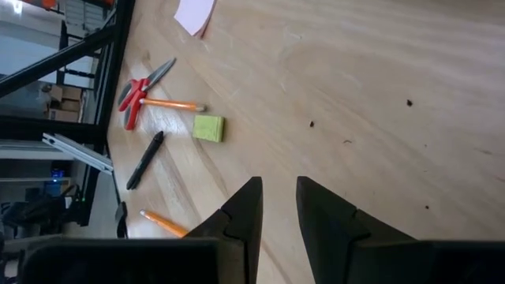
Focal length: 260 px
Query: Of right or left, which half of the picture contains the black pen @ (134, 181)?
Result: left
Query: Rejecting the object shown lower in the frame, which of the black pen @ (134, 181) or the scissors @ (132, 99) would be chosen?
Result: the scissors
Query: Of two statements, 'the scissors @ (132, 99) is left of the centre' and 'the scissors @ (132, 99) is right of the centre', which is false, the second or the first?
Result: the second
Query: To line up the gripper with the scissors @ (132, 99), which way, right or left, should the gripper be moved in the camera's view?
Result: left
